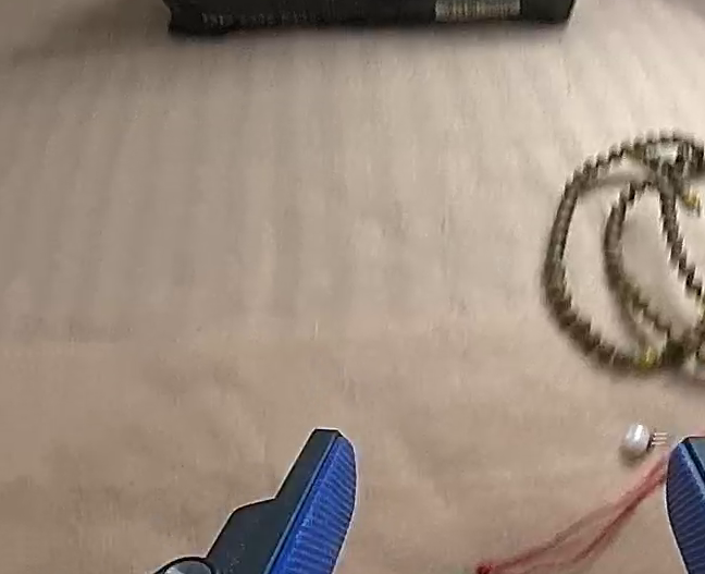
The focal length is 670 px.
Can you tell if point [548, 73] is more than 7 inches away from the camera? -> Yes.
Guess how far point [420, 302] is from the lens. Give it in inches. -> 9.6 inches, roughly.
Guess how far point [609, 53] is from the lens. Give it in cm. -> Its depth is about 32.4 centimeters.
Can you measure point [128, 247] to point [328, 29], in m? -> Close to 0.162 meters.
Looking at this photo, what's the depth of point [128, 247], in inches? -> 10.5 inches or so.
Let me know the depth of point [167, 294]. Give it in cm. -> Roughly 25.3 centimeters.
